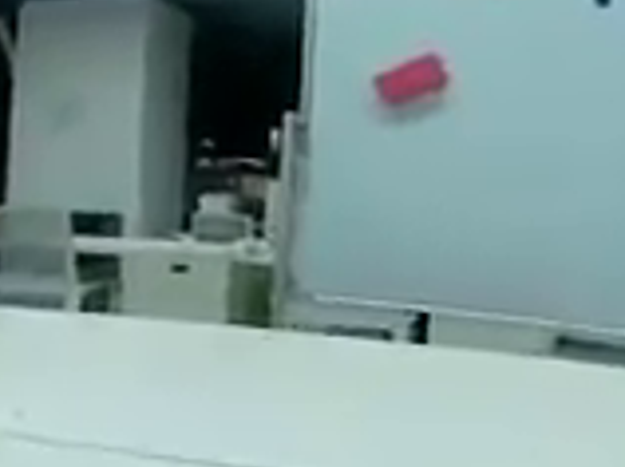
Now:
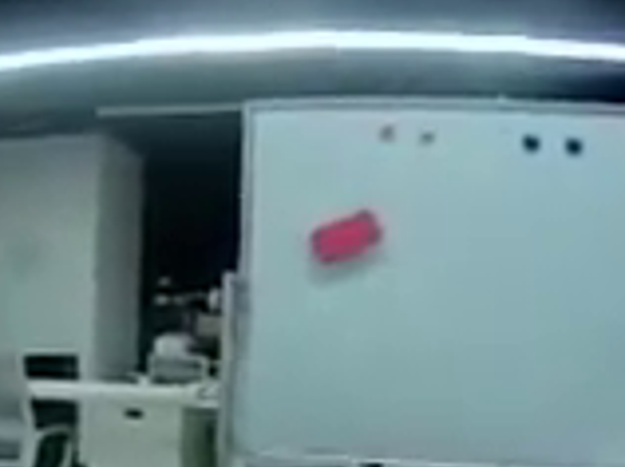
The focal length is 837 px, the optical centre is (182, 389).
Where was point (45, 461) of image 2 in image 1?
[91, 309]
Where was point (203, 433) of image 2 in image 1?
[253, 287]
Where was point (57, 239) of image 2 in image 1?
[103, 98]
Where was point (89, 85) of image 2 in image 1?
out of view
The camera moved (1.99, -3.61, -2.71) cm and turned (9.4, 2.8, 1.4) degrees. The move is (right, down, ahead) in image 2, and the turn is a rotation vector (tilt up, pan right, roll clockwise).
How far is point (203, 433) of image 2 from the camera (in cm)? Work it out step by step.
In image 1: (253, 287)
Lens distortion: small
Corrected for the turn = (253, 287) rotated by (-9.4, -2.8, -1.4) degrees = (211, 424)
Shift in y = 424 - 433 = -9 px, too small to triangulate
Depth ~ 348.2 cm
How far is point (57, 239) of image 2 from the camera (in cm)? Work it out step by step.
In image 1: (103, 98)
Lens distortion: too large to triangulate
Depth ~ 606.4 cm
